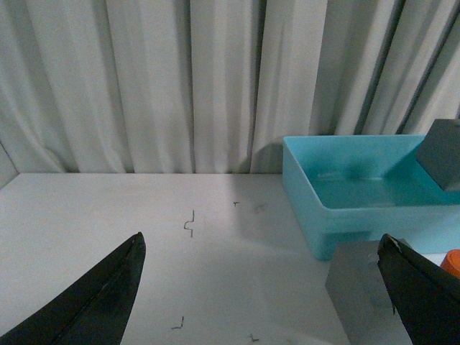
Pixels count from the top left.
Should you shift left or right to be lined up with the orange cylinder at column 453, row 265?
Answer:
right
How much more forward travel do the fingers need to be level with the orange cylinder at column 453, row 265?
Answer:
6.0 inches
